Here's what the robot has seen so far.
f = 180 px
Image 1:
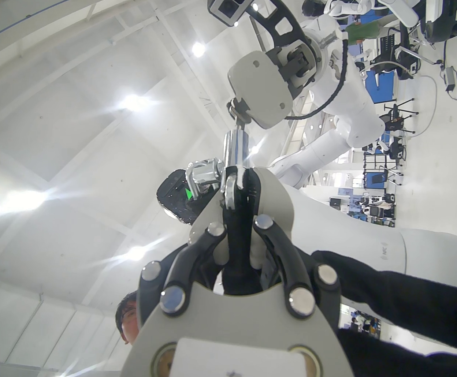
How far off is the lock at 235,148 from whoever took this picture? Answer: 0.12 m.
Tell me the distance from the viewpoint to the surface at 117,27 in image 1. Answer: 2.79 m.
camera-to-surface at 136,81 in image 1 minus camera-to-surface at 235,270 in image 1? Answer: 3.12 m.
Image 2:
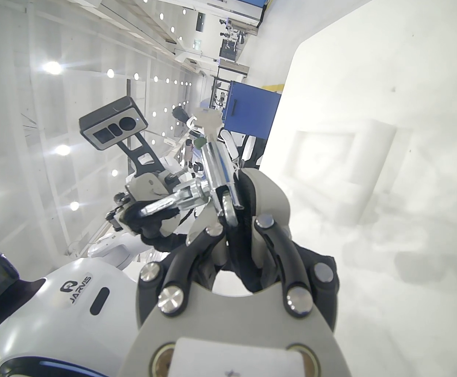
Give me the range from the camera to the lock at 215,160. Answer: 0.11 m.
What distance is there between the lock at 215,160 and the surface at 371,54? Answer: 0.39 m.
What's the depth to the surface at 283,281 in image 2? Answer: 0.06 m.
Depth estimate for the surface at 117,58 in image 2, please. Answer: 4.47 m.
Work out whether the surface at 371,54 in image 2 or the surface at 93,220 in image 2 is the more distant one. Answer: The surface at 93,220 in image 2.
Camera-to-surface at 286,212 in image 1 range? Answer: 0.10 m.
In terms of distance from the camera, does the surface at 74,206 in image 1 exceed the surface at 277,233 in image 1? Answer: Yes.
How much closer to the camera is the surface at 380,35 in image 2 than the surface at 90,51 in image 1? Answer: 2.37 m.
